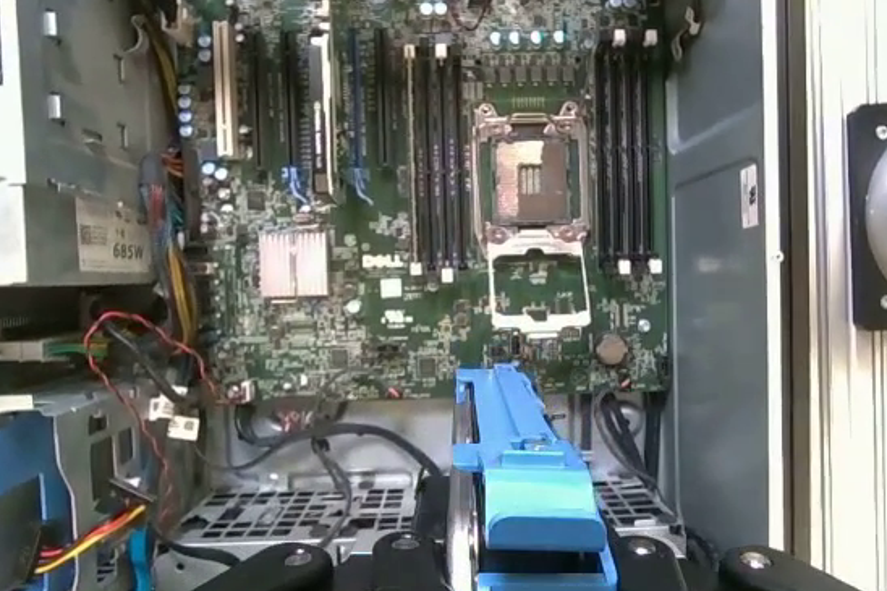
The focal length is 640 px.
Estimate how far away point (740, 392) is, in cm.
33.3
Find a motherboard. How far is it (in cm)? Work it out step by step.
Location: (423, 138)
Edges: (194, 174), (662, 158)
Apparent span = √((662 − 194)² + (174 − 158)²) = 468 px
Physical span ≈ 31.9 cm
Distance from the camera = focal length × physical span ÷ apparent span = 640 × 31.9 ÷ 468 = 43.6 cm
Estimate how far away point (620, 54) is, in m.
0.435
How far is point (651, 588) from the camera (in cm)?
9.9
